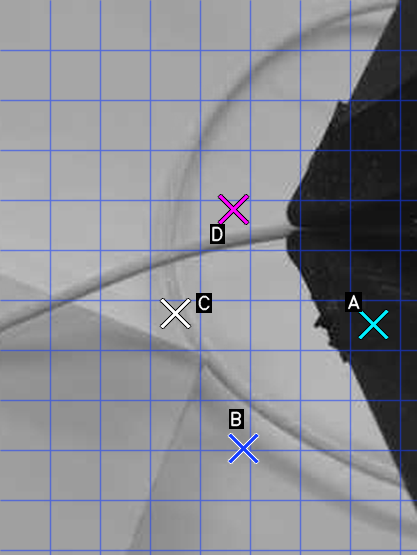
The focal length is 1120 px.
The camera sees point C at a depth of 20.7 cm.
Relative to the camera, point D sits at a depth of 21.5 cm.
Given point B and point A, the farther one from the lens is point B.
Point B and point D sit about 4.5 cm from each other.
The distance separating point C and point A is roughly 10.2 cm.
